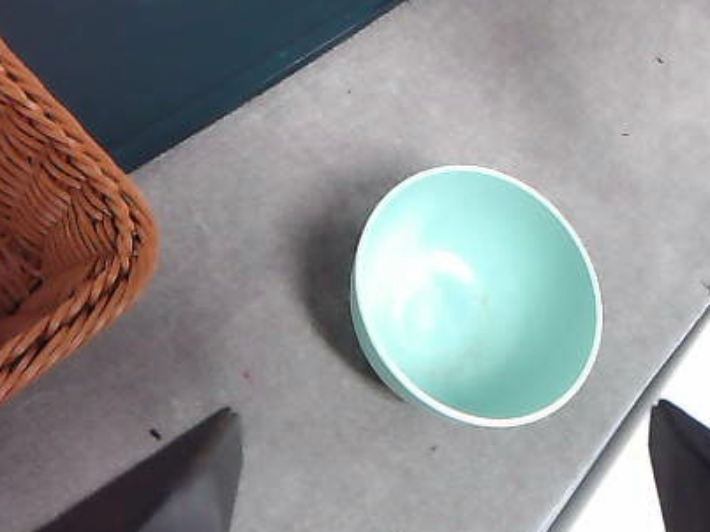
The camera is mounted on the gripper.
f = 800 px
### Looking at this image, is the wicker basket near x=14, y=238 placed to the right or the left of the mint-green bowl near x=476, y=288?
Left.

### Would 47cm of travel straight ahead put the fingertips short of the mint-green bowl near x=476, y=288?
No.

